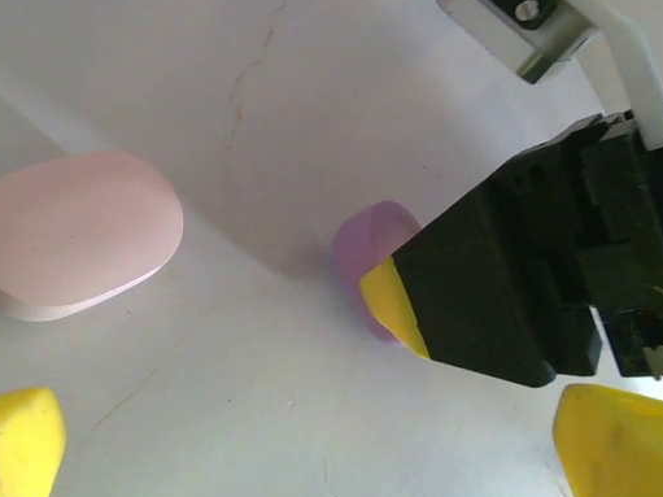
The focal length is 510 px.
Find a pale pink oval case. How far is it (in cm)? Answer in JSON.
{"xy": [72, 234], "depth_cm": 13.4}
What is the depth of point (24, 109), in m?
0.165
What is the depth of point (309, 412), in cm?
19.0
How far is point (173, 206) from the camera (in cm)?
15.8
